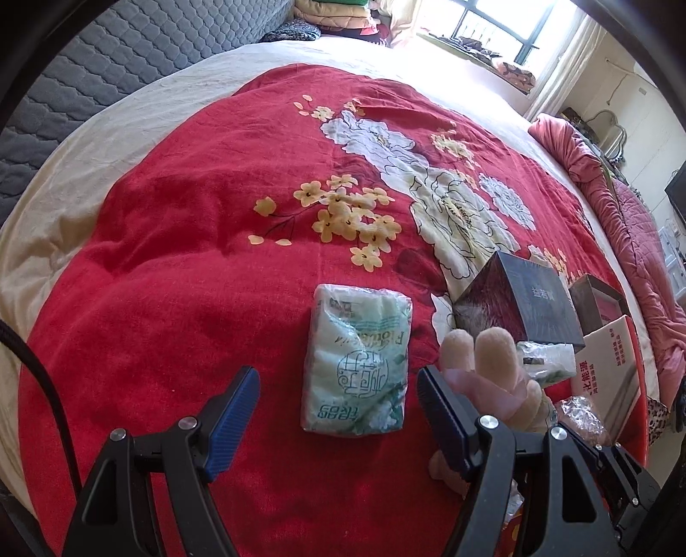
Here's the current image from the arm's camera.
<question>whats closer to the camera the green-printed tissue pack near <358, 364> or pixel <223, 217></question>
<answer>the green-printed tissue pack near <358, 364></answer>
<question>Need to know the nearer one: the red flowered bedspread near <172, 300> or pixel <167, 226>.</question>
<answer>the red flowered bedspread near <172, 300></answer>
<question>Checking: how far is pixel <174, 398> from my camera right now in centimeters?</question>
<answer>about 11.1 cm</answer>
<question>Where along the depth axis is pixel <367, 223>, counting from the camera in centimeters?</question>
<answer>about 20.5 cm</answer>
